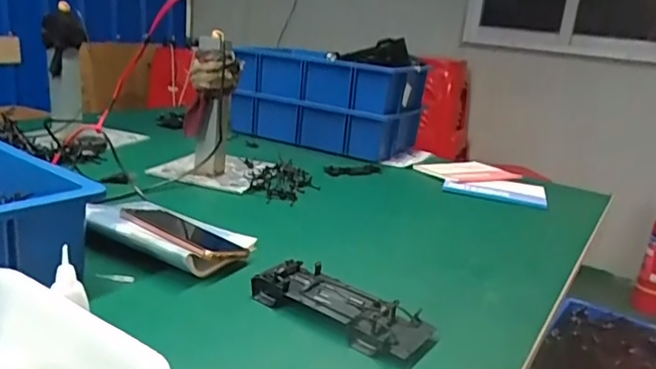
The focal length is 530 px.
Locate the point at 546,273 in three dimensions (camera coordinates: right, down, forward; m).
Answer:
(0.474, 0.193, 1.157)

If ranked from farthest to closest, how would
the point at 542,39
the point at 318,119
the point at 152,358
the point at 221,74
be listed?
the point at 542,39
the point at 318,119
the point at 221,74
the point at 152,358

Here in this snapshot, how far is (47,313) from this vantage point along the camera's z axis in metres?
0.443

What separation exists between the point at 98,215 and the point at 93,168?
1.213 feet

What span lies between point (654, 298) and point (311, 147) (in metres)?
1.797

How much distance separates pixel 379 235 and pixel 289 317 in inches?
24.66

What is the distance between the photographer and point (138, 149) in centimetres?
120.4

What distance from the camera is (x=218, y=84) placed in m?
0.907

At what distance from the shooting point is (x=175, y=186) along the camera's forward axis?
92.6 cm

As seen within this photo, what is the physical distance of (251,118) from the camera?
1322 millimetres

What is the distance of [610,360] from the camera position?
4.385ft

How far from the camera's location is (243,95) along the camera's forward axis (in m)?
1.328

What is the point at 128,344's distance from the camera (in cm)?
39.2

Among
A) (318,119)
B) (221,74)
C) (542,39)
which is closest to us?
(221,74)

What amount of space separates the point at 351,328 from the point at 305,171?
1.771 feet

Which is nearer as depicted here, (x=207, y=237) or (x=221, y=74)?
(x=207, y=237)

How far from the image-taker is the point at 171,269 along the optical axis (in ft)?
2.023

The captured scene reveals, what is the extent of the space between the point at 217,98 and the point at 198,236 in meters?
0.288

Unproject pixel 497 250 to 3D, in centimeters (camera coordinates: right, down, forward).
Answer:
(36.1, 14.0, 114.0)

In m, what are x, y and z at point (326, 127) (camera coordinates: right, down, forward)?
(-0.004, -0.133, 1.235)

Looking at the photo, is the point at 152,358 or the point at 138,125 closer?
the point at 152,358

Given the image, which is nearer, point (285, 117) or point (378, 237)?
point (378, 237)

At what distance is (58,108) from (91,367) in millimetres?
842
